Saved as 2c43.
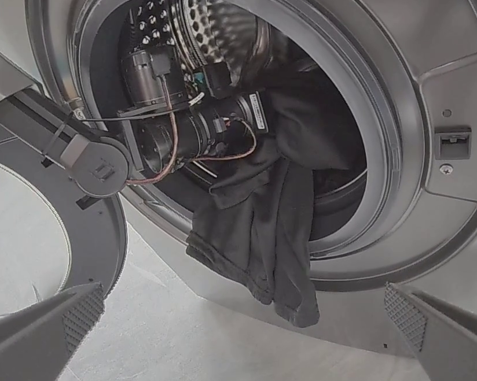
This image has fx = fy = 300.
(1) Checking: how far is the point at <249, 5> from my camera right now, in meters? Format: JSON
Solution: {"answer_m": 0.145}
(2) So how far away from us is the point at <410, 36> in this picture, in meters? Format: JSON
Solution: {"answer_m": 0.122}
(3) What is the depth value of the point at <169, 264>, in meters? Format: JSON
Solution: {"answer_m": 0.602}
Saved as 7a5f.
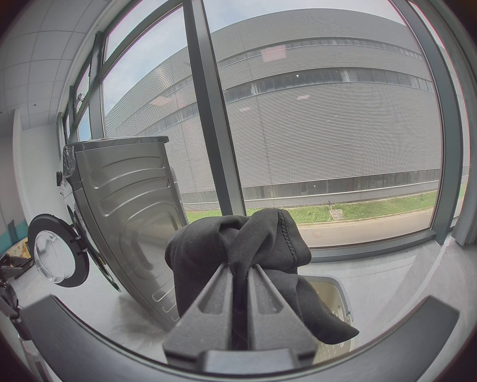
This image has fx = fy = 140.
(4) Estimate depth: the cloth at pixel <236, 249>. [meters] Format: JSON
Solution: {"answer_m": 0.078}
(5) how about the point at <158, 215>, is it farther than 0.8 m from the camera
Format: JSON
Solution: {"answer": false}
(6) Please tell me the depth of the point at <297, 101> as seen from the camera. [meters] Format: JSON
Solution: {"answer_m": 0.538}
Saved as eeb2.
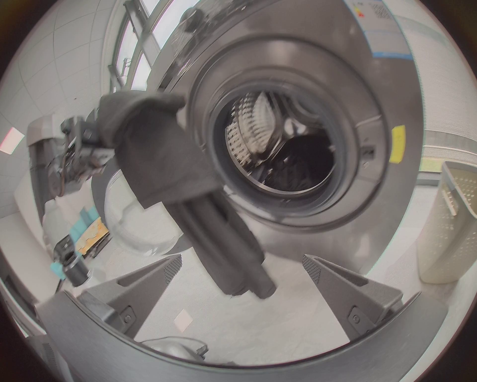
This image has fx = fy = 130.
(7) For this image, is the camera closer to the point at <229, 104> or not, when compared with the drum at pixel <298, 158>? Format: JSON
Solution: {"answer": true}
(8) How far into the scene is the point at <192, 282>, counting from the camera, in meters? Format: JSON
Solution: {"answer_m": 0.576}
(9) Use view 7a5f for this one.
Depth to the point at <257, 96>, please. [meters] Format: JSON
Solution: {"answer_m": 0.589}
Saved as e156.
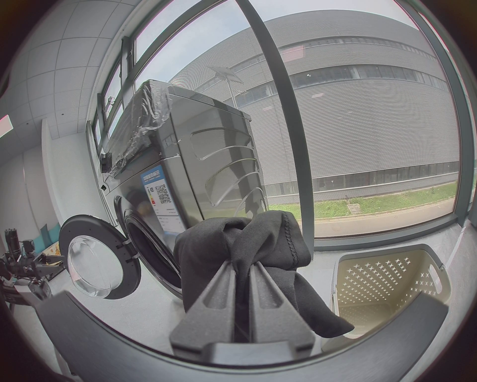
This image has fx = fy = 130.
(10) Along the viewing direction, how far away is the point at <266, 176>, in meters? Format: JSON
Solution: {"answer_m": 0.761}
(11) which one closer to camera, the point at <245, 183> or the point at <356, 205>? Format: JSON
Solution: {"answer": "point at <245, 183>"}
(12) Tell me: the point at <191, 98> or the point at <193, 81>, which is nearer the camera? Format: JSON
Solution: {"answer": "point at <191, 98>"}
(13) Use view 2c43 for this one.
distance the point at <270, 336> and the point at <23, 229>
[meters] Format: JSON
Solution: {"answer_m": 0.481}
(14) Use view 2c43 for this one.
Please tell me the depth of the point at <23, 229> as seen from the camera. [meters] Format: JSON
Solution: {"answer_m": 0.338}
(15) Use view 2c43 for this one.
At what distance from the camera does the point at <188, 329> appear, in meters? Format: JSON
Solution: {"answer_m": 0.672}
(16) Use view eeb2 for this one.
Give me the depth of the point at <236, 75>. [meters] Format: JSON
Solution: {"answer_m": 0.177}
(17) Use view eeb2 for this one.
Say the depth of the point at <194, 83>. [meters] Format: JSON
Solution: {"answer_m": 0.219}
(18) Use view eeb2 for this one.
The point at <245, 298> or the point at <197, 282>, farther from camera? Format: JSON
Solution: {"answer": "point at <197, 282>"}
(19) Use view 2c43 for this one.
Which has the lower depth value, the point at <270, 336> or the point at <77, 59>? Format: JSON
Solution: {"answer": "point at <77, 59>"}
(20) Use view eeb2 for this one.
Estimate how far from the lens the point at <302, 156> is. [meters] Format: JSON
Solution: {"answer_m": 0.419}
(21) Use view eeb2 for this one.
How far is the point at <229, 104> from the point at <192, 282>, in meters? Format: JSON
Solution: {"answer_m": 0.783}
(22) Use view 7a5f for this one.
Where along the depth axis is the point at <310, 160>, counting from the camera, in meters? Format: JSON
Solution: {"answer_m": 0.615}
